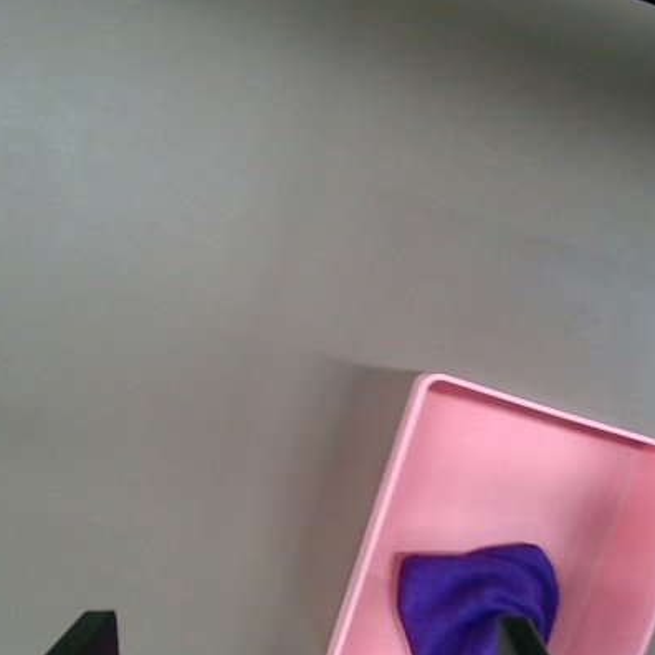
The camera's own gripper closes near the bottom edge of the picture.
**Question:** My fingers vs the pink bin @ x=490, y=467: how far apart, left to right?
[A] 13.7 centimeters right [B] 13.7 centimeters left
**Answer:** A

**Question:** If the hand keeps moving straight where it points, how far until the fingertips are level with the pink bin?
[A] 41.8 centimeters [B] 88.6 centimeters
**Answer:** A

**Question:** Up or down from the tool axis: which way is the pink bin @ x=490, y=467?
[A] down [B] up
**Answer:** A

